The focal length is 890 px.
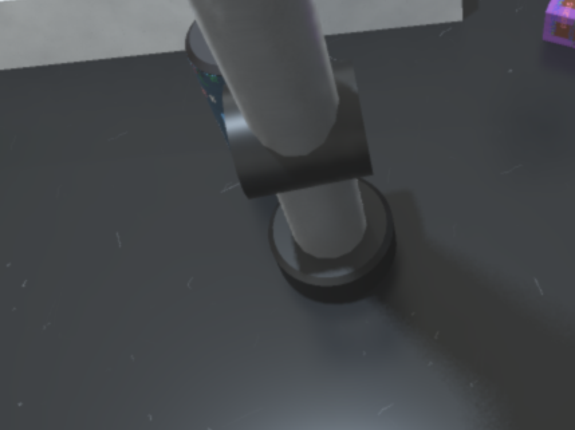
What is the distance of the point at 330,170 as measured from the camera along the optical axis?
1.472ft

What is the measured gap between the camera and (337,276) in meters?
0.547

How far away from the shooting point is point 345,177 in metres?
0.458

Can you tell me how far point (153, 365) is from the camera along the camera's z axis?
0.580 m

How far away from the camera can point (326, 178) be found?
17.94 inches

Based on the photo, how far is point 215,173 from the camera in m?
0.639

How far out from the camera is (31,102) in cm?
69.9

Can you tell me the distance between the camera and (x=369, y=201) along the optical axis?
56.6 centimetres

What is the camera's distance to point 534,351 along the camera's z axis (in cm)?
53.8

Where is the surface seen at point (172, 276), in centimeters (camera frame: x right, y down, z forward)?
(-7.8, 4.2, 60.7)
